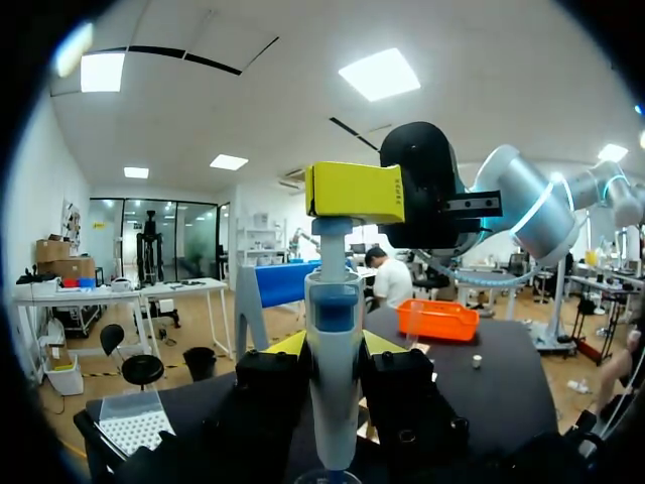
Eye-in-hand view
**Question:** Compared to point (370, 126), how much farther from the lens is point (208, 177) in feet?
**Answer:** Something like 5.2 ft.

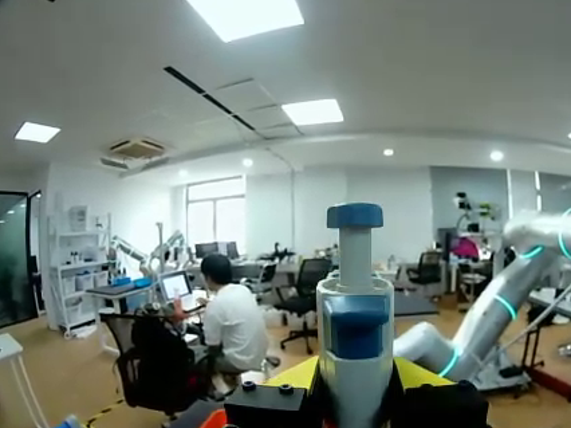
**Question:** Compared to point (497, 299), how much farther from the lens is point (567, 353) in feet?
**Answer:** Something like 3.4 ft.

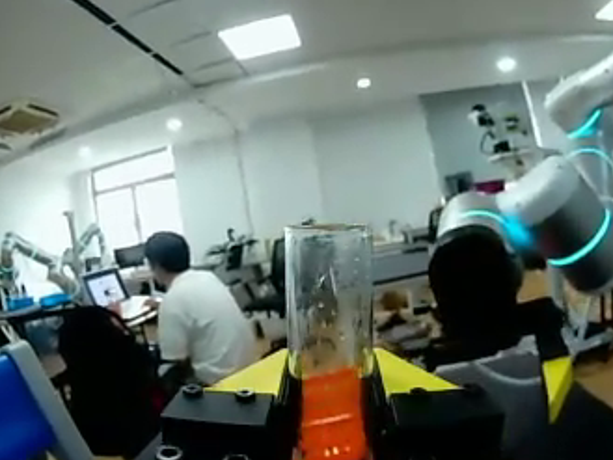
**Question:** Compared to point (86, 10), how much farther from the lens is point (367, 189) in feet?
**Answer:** Something like 10.5 ft.

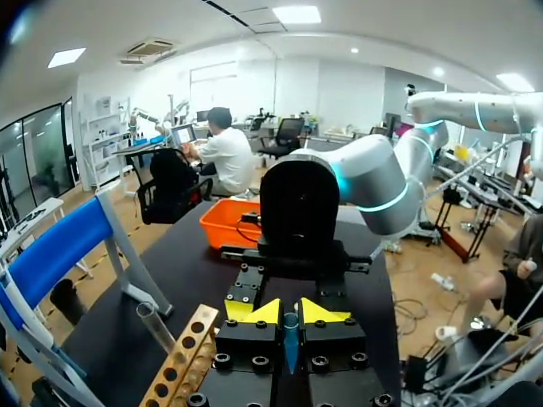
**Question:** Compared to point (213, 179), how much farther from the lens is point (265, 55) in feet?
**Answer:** Something like 7.5 ft.

